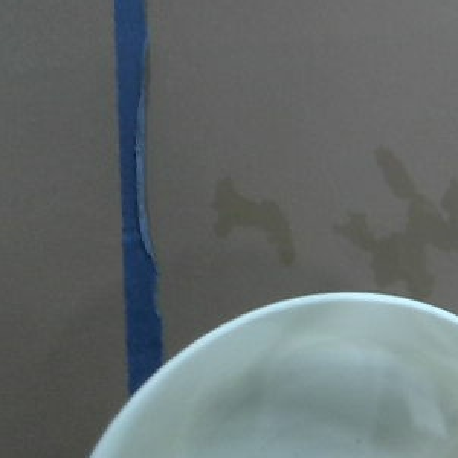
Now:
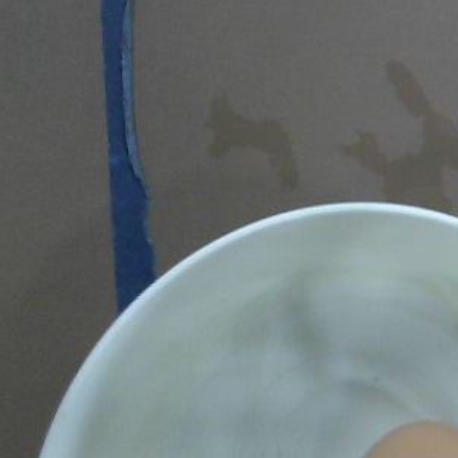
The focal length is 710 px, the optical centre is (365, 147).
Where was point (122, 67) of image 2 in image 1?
[136, 153]
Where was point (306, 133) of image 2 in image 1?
[302, 214]
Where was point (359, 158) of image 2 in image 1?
[350, 236]
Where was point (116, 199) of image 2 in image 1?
[129, 274]
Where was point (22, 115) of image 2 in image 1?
[44, 196]
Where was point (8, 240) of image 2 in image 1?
[30, 312]
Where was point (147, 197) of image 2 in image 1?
[157, 273]
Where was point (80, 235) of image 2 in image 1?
[95, 308]
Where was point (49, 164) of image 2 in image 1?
[68, 241]
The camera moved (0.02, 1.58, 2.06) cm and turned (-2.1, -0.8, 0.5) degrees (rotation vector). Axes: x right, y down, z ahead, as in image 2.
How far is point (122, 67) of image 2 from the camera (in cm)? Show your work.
In image 1: (136, 153)
Lens distortion: small
Corrected for the turn = (136, 153) rotated by (2.1, 0.8, -0.5) degrees = (147, 129)
Shift in y = 129 − 67 = 62 px
Pixels from centre = 129 − 147 = -18 px
Depth = (focal length × move down − pixels from centre × move ahead) ÷ shift = (710 × 1.58 − (-18) × 2.06) ÷ 62 = (1121.8 − (-37.08)) ÷ 62 = 1158.88 ÷ 62 = 18.7 cm
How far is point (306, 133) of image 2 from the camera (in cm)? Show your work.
In image 1: (302, 214)
Lens distortion: small
Corrected for the turn = (302, 214) rotated by (2.1, 0.8, -0.5) degrees = (313, 188)
Shift in y = 188 − 133 = 55 px
Pixels from centre = 188 − 147 = 41 px
Depth = (focal length × move down − pixels from centre × move ahead) ÷ shift = (710 × 1.58 − 41 × 2.06) ÷ 55 = (1121.8 − 84.46) ÷ 55 = 1037.34 ÷ 55 = 18.9 cm
